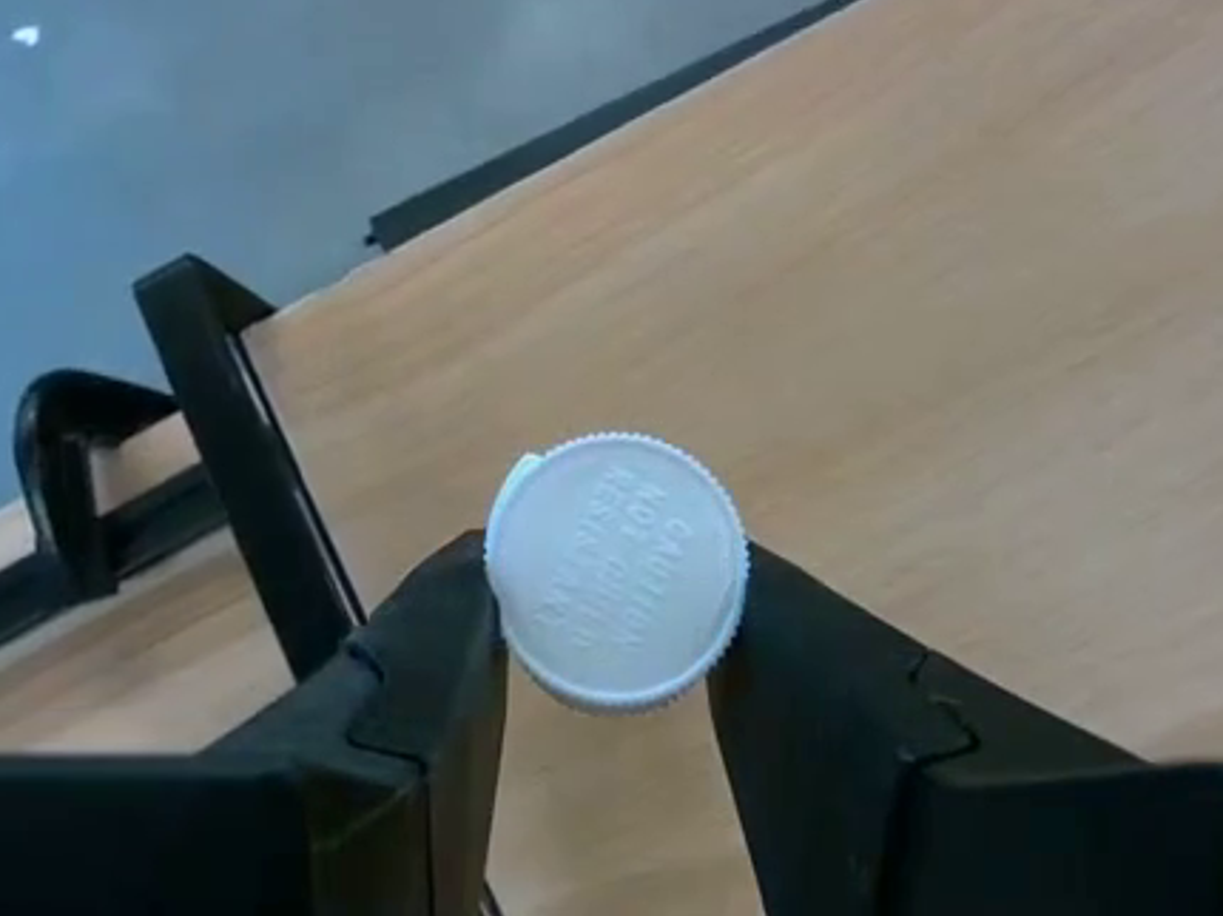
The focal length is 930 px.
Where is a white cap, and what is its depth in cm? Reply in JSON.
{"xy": [615, 533], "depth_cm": 9.1}
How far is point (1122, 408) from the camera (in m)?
0.151
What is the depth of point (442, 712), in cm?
6.4
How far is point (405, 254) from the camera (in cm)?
17.4
